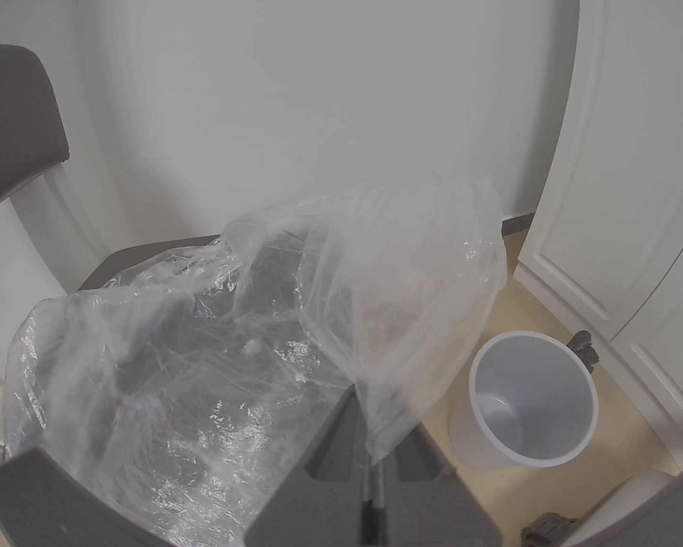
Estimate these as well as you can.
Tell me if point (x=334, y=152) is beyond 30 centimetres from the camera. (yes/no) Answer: Yes.
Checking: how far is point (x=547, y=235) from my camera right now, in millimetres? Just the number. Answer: 574
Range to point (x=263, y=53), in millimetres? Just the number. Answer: 372
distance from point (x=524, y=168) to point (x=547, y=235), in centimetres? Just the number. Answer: 34.4
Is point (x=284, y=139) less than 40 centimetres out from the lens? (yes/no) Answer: No.
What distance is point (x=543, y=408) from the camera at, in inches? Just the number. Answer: 14.3
